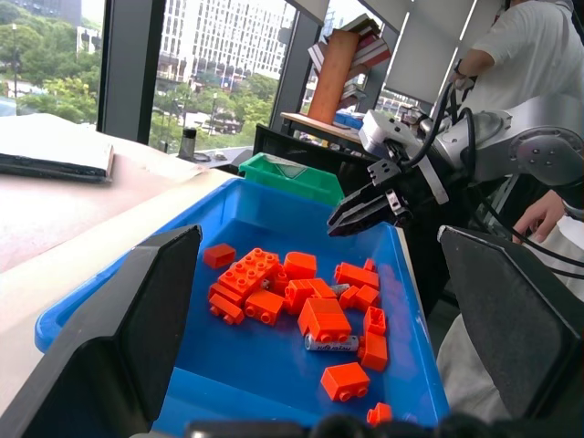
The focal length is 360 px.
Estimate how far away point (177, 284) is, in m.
0.084
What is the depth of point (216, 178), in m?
0.664
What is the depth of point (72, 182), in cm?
50.6
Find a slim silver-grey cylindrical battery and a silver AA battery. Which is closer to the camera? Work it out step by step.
Slim silver-grey cylindrical battery: pixel (351, 344), depth ≈ 28.6 cm
Silver AA battery: pixel (338, 287), depth ≈ 34.8 cm
Compare the depths: 28.6 < 34.8
Closer: slim silver-grey cylindrical battery
